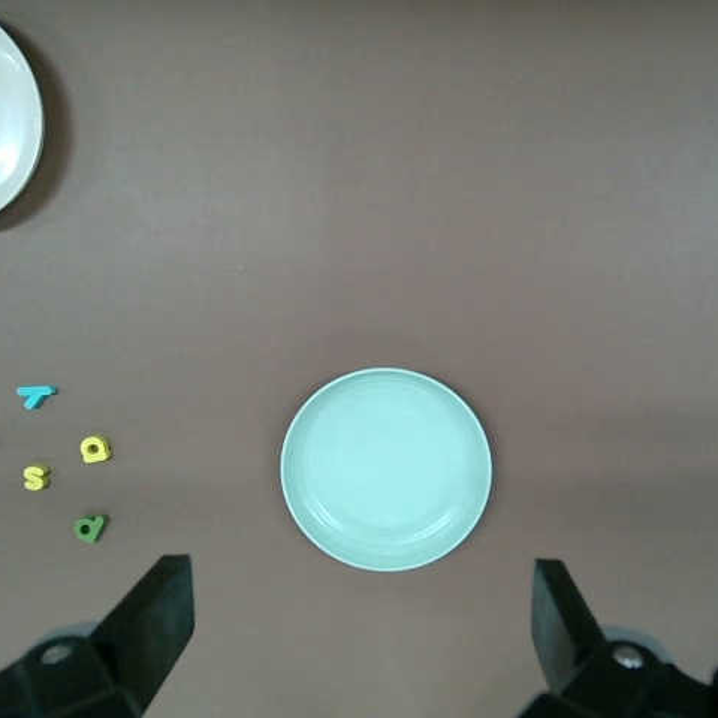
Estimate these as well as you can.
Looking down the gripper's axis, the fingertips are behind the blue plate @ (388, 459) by 0.392 meters.
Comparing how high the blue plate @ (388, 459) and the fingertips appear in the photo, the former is higher.
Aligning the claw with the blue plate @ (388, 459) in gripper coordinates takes 0.003 meters left and 0.082 meters down.
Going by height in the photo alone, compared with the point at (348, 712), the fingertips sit higher.
